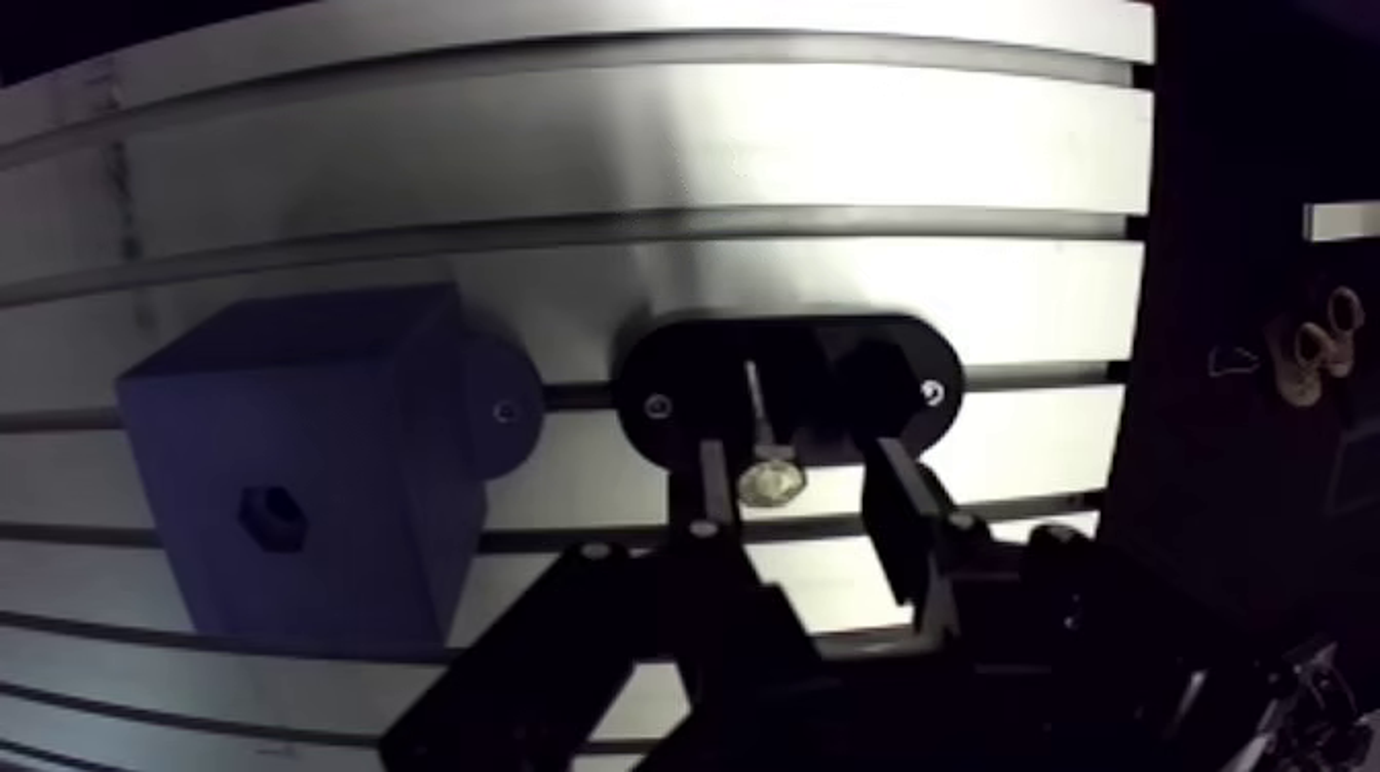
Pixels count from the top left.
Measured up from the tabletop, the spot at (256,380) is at 0.069 m.
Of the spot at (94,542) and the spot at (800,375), the spot at (94,542) is lower.
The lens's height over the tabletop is 0.218 m.
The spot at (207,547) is 0.070 m above the tabletop.
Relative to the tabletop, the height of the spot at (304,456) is 0.070 m.
